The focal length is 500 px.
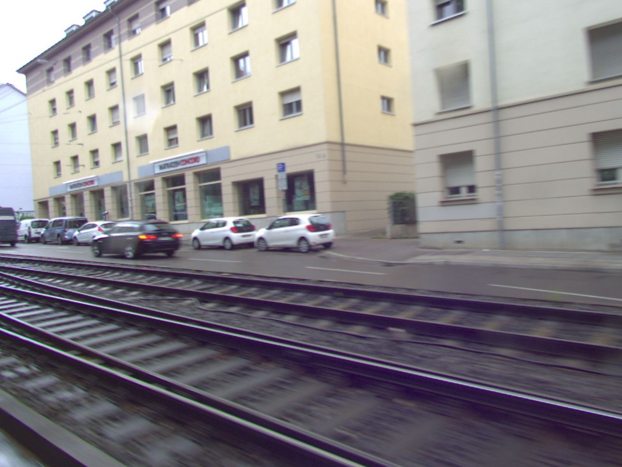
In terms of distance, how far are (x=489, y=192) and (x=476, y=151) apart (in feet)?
4.55

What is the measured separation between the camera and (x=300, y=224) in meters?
19.6

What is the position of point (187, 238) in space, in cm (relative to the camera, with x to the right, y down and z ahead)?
(-466, 19, 1900)

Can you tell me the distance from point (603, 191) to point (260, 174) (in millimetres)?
17818

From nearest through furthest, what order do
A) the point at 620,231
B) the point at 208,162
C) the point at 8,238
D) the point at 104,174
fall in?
the point at 620,231 → the point at 208,162 → the point at 8,238 → the point at 104,174

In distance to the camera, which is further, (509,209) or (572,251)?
(509,209)

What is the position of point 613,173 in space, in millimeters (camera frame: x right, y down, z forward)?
(8680, -1658, 13910)

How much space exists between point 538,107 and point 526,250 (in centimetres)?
421

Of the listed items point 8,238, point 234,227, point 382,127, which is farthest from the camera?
point 8,238

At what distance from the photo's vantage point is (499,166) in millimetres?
15502

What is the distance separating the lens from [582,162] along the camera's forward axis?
13.9 m

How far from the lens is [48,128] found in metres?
46.8

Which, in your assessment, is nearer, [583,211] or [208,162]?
[583,211]

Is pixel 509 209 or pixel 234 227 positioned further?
pixel 234 227

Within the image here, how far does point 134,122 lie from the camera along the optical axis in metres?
36.2

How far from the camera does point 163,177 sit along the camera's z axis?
1344 inches

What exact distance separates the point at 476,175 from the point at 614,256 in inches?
198

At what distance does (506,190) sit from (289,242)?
8459 millimetres

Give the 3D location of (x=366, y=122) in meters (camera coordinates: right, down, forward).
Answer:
(3.03, -5.88, 26.81)

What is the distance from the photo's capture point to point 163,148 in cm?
3399

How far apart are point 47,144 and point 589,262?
157ft

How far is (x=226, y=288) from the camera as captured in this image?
1058 centimetres

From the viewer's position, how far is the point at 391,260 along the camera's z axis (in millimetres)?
15480
